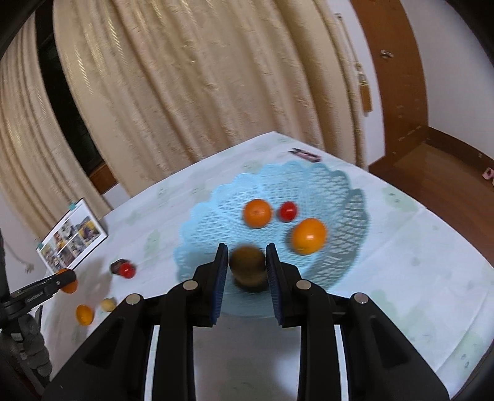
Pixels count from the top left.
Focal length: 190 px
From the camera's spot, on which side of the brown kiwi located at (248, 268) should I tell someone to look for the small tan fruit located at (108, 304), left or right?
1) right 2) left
2) left

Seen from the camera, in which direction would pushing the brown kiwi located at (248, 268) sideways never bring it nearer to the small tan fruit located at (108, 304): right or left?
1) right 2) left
1) right

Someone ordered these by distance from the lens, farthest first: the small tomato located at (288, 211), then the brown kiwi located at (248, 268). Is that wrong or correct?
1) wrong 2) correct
2) correct

